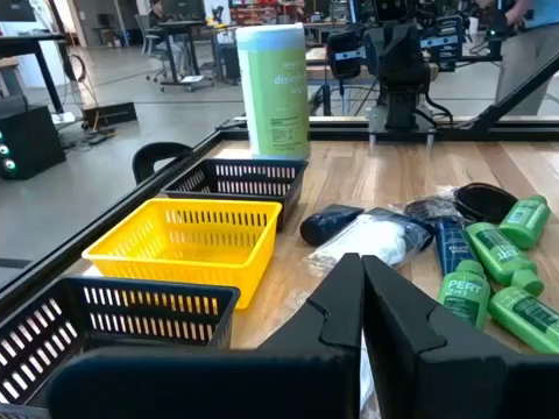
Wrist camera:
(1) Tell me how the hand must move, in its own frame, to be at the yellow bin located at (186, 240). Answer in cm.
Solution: The TCP reaches the yellow bin located at (186, 240) after a tool-frame translation of 16.5 cm left, 11.7 cm down and 28.8 cm forward.
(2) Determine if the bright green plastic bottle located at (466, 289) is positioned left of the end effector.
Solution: No
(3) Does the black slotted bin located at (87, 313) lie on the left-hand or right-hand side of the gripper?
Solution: That's left.
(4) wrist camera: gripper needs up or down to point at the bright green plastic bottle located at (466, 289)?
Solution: Move the hand down.
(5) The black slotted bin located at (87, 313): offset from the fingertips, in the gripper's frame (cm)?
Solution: You'd move 20.6 cm left, 12.8 cm down and 16.4 cm forward.
